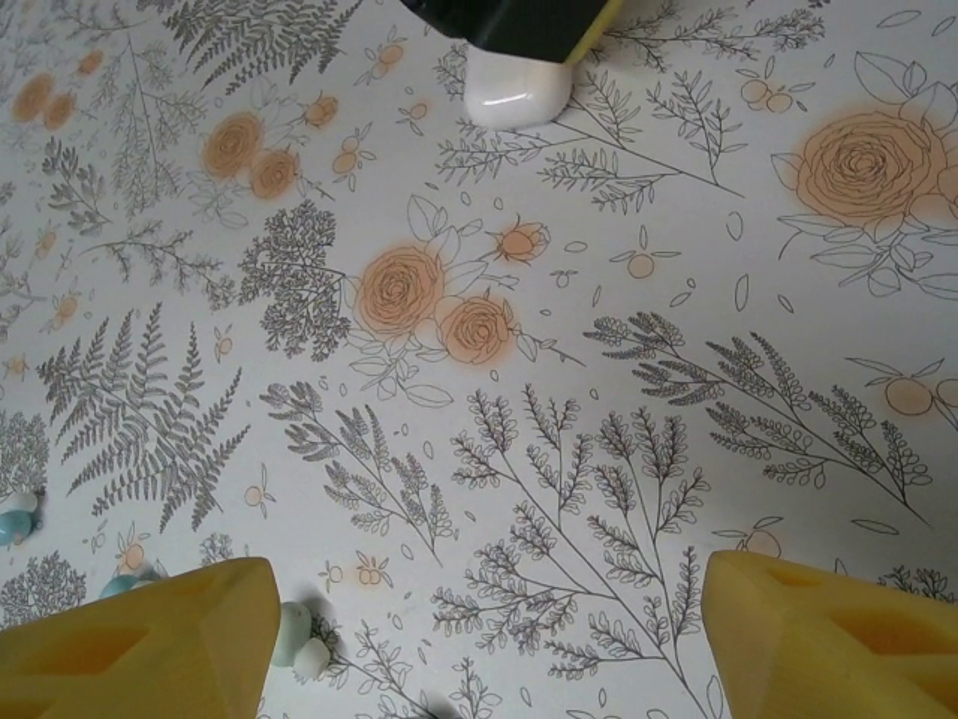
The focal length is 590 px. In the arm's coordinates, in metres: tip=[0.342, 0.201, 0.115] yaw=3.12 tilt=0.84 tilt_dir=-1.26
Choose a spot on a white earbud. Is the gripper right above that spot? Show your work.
White earbud: at (295, 638)
Going straight down, the gripper lands at: (601, 573)
Error right in the picture ≈ -0.109 m
Error up in the picture ≈ -0.020 m
Picture right, in the arm's axes = (cos(yaw), sin(yaw)) = (cos(3.12), sin(3.12)) = (-1.000, 0.022)
Picture up, in the arm's axes = (-sin(yaw), cos(yaw)) = (-0.022, -1.000)
Move = error right * picture right + error up * picture up = -0.109 * (-1.000, 0.022) + (-0.020) * (-0.022, -1.000) = (0.109, 0.018) m
Goal = tip + move = (0.342, 0.201) + (0.109, 0.018) = (0.451, 0.219) m
Length of the move = sqrt(0.109^2 + 0.018^2) = 0.110 m
Lined up (within 0.02 m)? 0.110 >= 0.02, so no
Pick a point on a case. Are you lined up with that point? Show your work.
Case: at (517, 90)
Going straight down, the gripper lands at: (601, 573)
Error right in the picture ≈ -0.013 m
Error up in the picture ≈ 0.177 m
Picture right, in the arm's axes = (cos(yaw), sin(yaw)) = (cos(3.12), sin(3.12)) = (-1.000, 0.022)
Picture up, in the arm's axes = (-sin(yaw), cos(yaw)) = (-0.022, -1.000)
Move = error right * picture right + error up * picture up = -0.013 * (-1.000, 0.022) + 0.177 * (-0.022, -1.000) = (0.009, -0.177) m
Goal = tip + move = (0.342, 0.201) + (0.009, -0.177) = (0.351, 0.024) m
Length of the move = sqrt(0.009^2 + (-0.177)^2) = 0.177 m
Lined up (within 0.02 m)? 0.177 >= 0.02, so no
